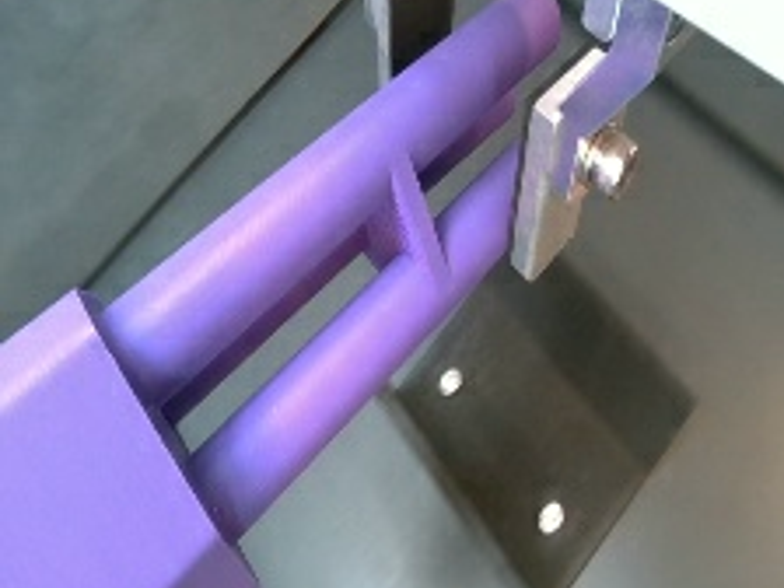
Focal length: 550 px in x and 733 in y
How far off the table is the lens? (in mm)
302 millimeters

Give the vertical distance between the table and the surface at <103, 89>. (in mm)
55 millimeters

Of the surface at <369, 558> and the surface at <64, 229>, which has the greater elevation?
the surface at <64, 229>

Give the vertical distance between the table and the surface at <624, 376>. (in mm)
26 millimeters

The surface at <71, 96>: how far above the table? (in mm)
62 millimeters

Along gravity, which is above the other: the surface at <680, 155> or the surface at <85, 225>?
the surface at <85, 225>

